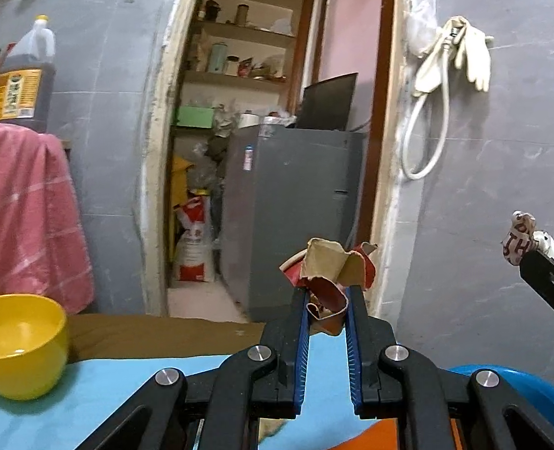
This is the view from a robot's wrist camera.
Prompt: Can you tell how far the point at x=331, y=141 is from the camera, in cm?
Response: Approx. 121 centimeters.

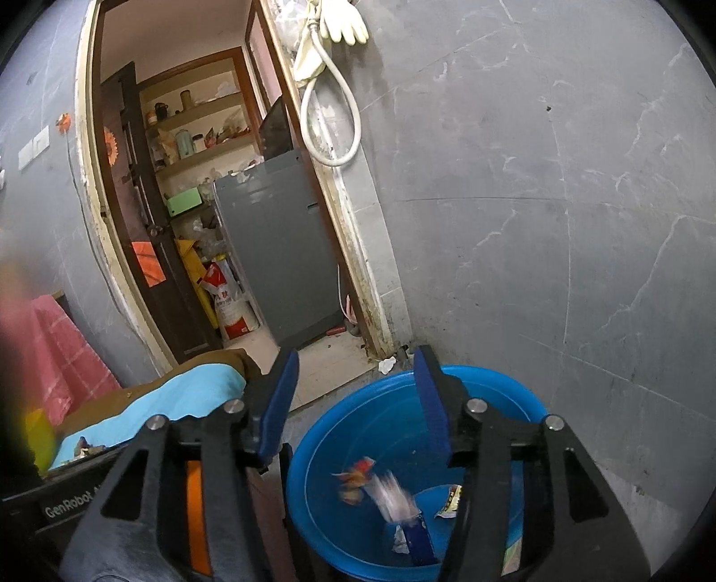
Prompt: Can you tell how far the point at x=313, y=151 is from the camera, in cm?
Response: Approx. 65 centimeters.

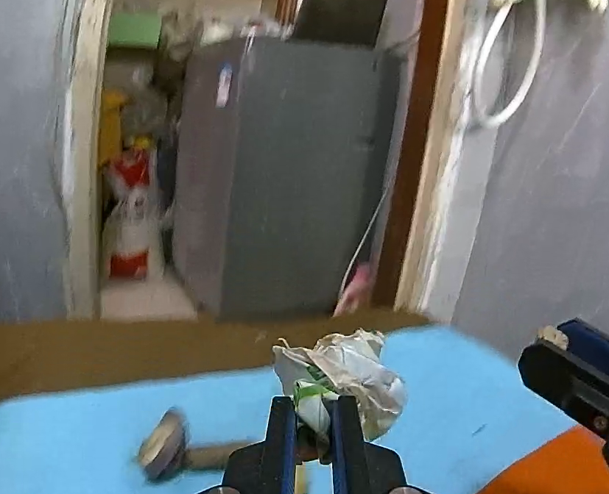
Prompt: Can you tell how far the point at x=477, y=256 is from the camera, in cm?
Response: Approx. 101 centimeters.

